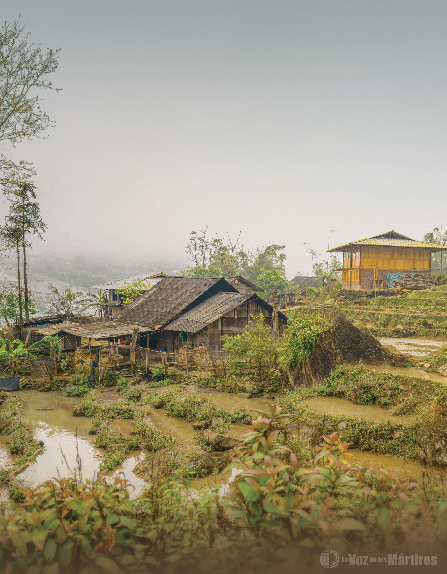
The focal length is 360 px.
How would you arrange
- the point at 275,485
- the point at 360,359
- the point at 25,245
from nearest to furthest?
the point at 275,485
the point at 360,359
the point at 25,245

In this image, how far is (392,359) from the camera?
1429cm

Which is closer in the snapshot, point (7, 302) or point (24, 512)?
point (24, 512)

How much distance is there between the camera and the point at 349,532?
138 inches

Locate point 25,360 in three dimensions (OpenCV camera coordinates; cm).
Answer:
(-1209, 453, 2210)

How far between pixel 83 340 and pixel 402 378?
23.2m

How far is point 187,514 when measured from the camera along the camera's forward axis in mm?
3848

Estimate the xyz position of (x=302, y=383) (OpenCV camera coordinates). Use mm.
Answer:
(3203, 3919, 14640)

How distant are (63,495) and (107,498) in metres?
0.43

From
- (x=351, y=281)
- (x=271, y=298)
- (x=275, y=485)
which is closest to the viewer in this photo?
(x=275, y=485)

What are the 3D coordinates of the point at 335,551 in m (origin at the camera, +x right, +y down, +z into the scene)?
(0.95, 2.25, 3.08)

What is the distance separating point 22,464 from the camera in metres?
10.1

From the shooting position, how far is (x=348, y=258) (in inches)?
1389

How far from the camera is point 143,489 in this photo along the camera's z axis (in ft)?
14.3

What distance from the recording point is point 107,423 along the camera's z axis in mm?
13418

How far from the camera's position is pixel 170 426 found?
519 inches

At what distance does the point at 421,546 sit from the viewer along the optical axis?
342cm

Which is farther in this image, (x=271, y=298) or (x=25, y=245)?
(x=271, y=298)

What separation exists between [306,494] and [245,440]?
0.77 m

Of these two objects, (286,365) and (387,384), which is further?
(286,365)

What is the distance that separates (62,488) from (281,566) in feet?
7.09

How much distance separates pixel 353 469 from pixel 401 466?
218 inches

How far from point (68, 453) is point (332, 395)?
8.84 m
